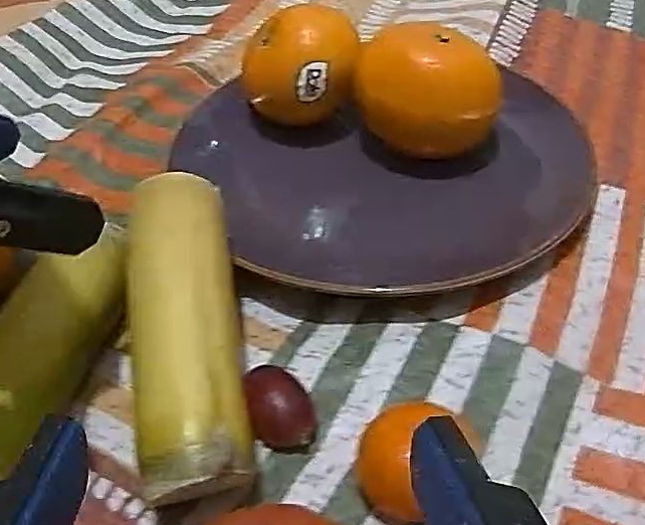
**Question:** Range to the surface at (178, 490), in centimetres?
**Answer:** 15.1 cm

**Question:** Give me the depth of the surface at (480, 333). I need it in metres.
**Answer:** 0.213 m

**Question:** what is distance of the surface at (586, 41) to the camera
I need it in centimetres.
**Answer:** 37.4 cm

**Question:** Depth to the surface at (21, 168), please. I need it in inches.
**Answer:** 12.4 in

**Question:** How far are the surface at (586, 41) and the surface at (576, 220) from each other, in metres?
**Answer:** 0.212 m

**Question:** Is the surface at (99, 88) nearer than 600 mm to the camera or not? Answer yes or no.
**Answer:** Yes

